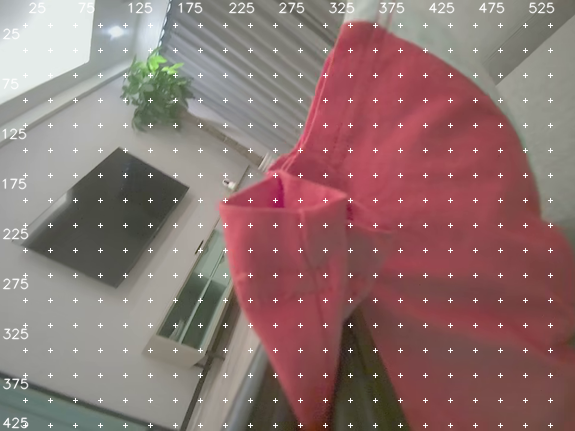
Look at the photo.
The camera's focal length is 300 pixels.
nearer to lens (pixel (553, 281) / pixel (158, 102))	pixel (553, 281)
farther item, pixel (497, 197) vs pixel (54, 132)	pixel (54, 132)
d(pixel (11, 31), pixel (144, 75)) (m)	1.12
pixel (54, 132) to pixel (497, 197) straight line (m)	3.55
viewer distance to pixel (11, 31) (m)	2.28
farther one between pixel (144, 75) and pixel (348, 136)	pixel (144, 75)
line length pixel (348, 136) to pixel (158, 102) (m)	3.66
